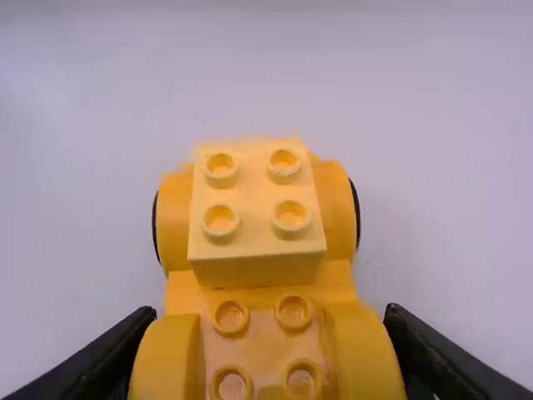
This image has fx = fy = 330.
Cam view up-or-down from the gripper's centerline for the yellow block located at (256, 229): Up.
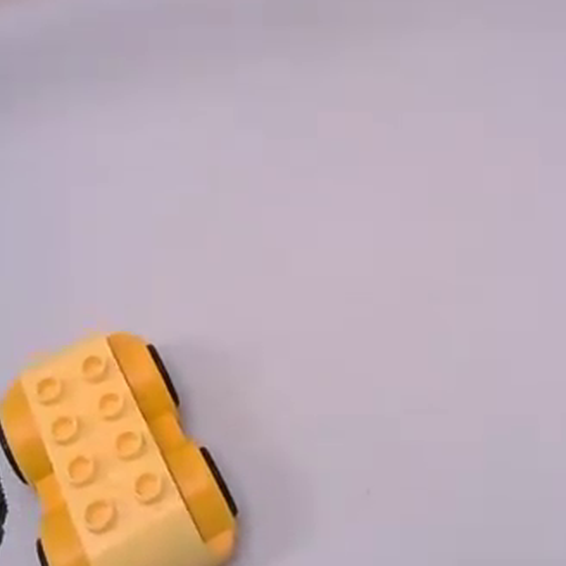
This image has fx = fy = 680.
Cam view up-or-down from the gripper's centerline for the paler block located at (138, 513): Down.
